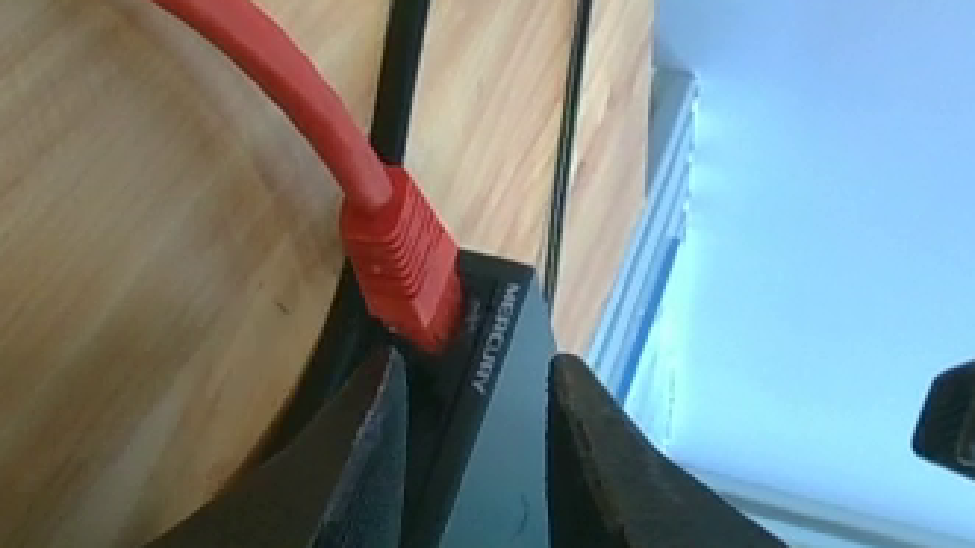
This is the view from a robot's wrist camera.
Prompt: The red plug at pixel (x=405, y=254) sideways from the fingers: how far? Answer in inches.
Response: The TCP must translate sideways to align with the red plug at pixel (x=405, y=254), by 0.3 inches to the left.

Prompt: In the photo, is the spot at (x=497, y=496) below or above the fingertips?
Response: The spot at (x=497, y=496) appears below the fingertips in the photo.

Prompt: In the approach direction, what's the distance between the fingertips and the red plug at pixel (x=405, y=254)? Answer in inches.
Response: Projected onto the approach axis, the distance from the fingertips to the red plug at pixel (x=405, y=254) comes to 0.4 inches.

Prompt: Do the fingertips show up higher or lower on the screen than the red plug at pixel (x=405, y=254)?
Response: In the 2D image, the fingertips appear lower than the red plug at pixel (x=405, y=254).

